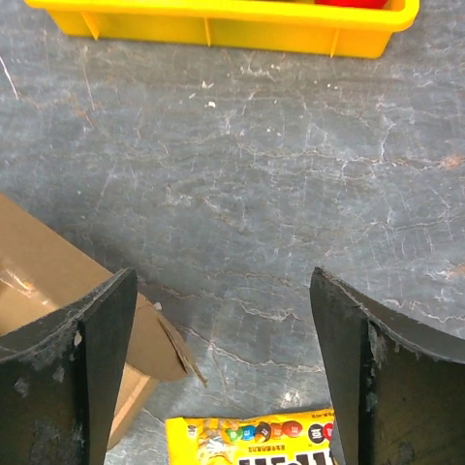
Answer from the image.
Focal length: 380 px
Q1. Which direction should the gripper move sideways to give the box at pixel column 286, row 26 a wide berth?
A1. left

Q2. With respect to the image's vertical axis, is the box at pixel column 286, row 26 displaced down or up from the yellow packet?
A2. up

Q3. Which lateral direction decreases the gripper's distance from the yellow packet?
A3. right

